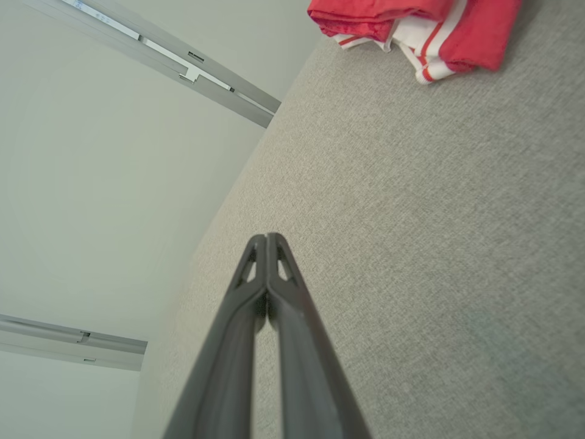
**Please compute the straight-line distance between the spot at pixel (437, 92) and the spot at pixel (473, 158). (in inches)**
2in.

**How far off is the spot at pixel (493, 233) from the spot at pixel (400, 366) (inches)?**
3in.

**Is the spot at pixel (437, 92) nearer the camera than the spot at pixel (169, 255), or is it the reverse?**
The spot at pixel (437, 92).

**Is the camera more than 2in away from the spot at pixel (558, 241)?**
Yes.

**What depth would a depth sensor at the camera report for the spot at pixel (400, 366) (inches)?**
6in.

